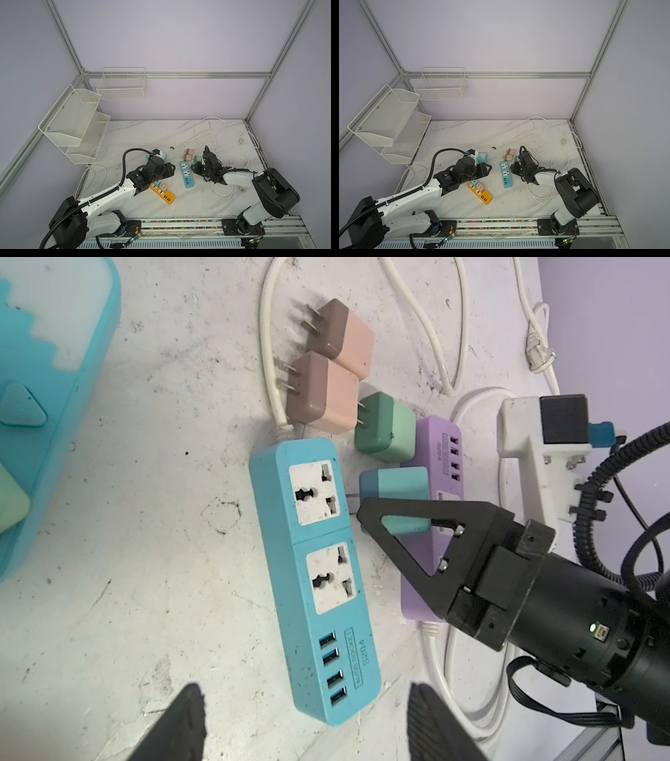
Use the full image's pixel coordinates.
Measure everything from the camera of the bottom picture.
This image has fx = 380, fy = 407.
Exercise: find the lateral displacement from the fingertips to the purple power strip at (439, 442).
Right: 112 millimetres

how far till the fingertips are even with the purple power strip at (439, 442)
246 millimetres

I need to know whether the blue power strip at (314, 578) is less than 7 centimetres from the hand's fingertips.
No

